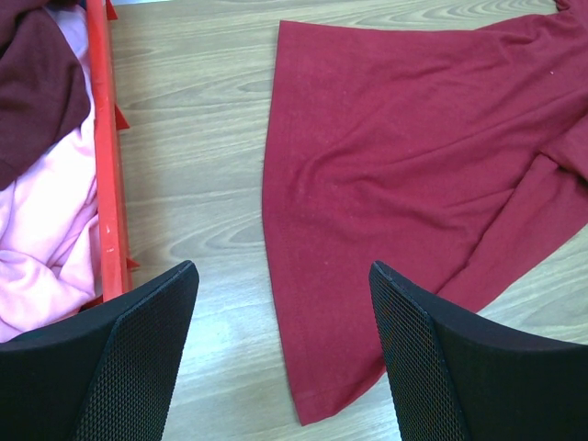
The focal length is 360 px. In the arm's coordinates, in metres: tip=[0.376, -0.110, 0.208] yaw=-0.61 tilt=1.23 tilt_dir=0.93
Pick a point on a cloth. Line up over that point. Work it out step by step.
Cloth: pixel (427, 152)
Where the gripper would land: (271, 318)
Offset right in the image ≈ 0.166 m
Offset up in the image ≈ 0.178 m
Image right, in the arm's axes = (cos(yaw), sin(yaw)) = (cos(-0.61), sin(-0.61)) = (0.820, -0.573)
Image up, in the arm's axes = (-sin(yaw), cos(yaw)) = (0.573, 0.820)
Move = offset right · image right + offset up · image up = 0.166 · (0.820, -0.573) + 0.178 · (0.573, 0.820) = (0.238, 0.051) m
Goal = tip + move = (0.376, -0.110) + (0.238, 0.051) = (0.614, -0.059) m
Length of the move = √(0.238² + 0.051²) = 0.243 m
Lined up to begin with (within 0.02 m)? 0.243 ≥ 0.02, so no
